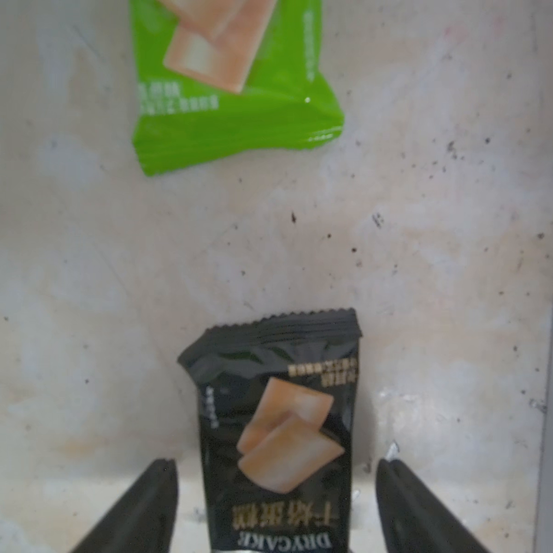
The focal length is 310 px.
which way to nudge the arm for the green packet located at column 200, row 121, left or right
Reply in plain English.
Confirmed: left.
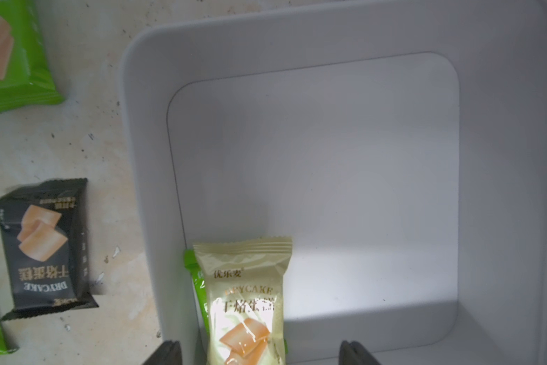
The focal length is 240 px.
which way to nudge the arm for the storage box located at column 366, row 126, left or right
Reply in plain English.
Confirmed: right.
